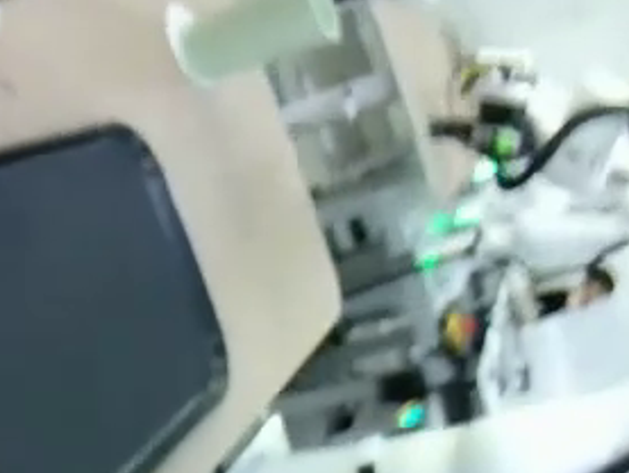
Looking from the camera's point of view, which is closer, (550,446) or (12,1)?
(12,1)

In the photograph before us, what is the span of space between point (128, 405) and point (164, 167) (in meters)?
0.26

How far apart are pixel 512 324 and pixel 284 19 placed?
7.366 ft

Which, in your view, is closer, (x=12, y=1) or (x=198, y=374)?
(x=12, y=1)

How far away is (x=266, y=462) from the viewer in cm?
105.2

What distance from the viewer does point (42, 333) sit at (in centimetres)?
53.8

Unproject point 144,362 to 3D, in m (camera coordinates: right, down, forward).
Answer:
(-0.135, 0.100, 0.646)

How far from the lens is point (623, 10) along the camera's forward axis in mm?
4775

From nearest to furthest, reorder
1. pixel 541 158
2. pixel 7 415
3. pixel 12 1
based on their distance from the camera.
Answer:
1. pixel 7 415
2. pixel 12 1
3. pixel 541 158

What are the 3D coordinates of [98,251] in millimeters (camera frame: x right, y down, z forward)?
(-166, 10, 630)

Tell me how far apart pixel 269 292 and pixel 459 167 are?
191.2 cm

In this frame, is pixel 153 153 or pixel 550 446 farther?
pixel 550 446

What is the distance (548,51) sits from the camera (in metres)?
4.97

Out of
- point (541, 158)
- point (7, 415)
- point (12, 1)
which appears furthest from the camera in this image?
point (541, 158)

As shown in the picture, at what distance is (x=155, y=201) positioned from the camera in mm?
733

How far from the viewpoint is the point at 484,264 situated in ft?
8.44

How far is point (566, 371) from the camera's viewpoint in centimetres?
249.9

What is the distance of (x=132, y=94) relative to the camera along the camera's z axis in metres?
0.76

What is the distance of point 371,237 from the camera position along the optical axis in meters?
2.61

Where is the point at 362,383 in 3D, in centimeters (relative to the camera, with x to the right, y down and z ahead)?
(16.3, 47.9, 272.5)

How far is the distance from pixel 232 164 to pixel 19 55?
0.36m

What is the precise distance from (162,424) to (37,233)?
0.619 feet

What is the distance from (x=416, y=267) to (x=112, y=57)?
1708mm
